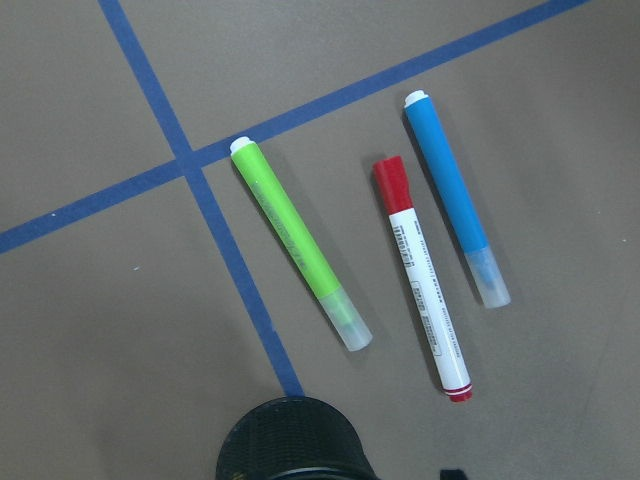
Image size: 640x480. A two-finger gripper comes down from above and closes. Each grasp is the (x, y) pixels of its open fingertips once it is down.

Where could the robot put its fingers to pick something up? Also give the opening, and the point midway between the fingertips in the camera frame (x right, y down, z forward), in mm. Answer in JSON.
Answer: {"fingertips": [[425, 213], [479, 189]], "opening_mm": 37, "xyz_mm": [79, -24, 275]}

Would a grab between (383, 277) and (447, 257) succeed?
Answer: Yes

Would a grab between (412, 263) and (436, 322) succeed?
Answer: No

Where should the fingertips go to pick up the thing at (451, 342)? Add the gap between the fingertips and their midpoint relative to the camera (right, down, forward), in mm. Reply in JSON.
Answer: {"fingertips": [[390, 289], [448, 269]], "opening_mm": 37, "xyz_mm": [58, 22, 270]}

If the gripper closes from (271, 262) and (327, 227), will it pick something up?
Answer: Yes

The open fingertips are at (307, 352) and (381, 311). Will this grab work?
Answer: No

